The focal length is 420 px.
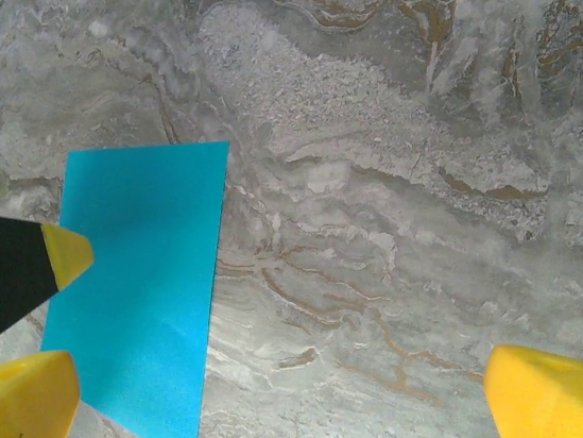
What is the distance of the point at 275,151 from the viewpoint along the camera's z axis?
0.23 m

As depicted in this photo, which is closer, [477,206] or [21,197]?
[477,206]

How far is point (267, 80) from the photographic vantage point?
0.775 ft

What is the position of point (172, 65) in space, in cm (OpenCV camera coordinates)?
(-8.4, -10.8, 28.6)

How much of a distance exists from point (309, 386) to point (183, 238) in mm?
121

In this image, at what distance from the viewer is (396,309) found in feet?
0.60

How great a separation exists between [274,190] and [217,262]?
57 millimetres

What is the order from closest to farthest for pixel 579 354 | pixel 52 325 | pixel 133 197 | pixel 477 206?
pixel 579 354
pixel 477 206
pixel 133 197
pixel 52 325

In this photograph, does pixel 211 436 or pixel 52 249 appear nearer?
pixel 52 249

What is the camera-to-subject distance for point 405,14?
19.2 centimetres

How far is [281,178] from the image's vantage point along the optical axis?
22.5cm

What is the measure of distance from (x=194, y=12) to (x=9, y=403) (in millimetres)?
270

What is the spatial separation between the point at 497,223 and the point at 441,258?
1.01 inches

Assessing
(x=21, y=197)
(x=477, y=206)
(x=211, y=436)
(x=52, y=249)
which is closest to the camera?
(x=477, y=206)

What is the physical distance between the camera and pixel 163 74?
0.29m

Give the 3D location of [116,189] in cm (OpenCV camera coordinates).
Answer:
(-13.4, -2.2, 31.2)

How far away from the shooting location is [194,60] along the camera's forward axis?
0.897 ft

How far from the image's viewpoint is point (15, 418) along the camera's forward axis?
73 mm

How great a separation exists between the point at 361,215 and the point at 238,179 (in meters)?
0.08

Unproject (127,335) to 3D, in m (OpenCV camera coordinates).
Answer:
(-0.116, 0.082, 0.289)

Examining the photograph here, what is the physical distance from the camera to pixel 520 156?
6.33 inches

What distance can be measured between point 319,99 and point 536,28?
9.8 centimetres

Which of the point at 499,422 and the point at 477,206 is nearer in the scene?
the point at 499,422
